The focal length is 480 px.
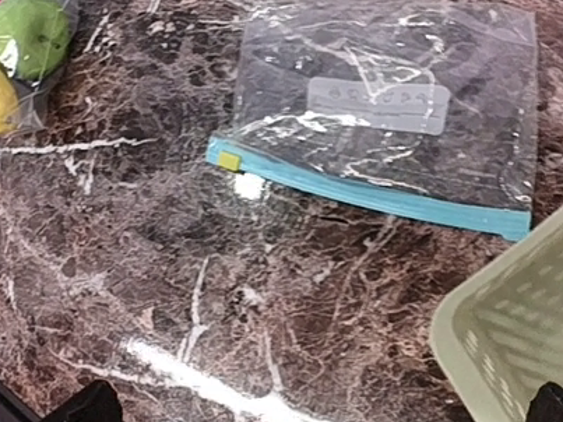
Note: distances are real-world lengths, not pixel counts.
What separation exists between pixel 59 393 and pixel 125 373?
74 mm

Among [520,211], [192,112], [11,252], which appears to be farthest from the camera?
[11,252]

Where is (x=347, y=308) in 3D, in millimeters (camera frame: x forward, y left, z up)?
(264, -36, -55)

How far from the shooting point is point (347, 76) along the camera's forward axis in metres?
0.29

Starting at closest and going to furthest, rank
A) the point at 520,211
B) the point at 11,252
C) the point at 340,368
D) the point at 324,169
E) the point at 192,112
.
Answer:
1. the point at 520,211
2. the point at 340,368
3. the point at 324,169
4. the point at 192,112
5. the point at 11,252

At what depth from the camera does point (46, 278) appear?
353 mm

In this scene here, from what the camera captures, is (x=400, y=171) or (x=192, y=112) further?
(x=192, y=112)

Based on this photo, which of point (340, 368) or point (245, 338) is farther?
point (245, 338)

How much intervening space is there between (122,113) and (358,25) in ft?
0.62

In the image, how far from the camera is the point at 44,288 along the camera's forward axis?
353mm

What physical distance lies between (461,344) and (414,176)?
122 mm

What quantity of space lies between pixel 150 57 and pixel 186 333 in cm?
20.8

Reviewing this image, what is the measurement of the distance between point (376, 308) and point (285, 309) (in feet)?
0.17

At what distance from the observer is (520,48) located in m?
0.25

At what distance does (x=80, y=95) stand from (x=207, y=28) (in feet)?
0.42

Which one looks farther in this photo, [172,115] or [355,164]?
[172,115]

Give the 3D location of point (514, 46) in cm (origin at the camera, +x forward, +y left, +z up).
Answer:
(25.1, -13.9, 9.8)

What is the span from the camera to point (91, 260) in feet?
1.11

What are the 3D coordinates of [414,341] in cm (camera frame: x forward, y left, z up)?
(24.7, -7.1, -7.2)

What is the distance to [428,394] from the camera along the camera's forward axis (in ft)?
0.78

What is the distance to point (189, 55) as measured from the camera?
339mm

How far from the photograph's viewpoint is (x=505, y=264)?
0.526 feet

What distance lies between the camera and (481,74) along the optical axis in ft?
0.84
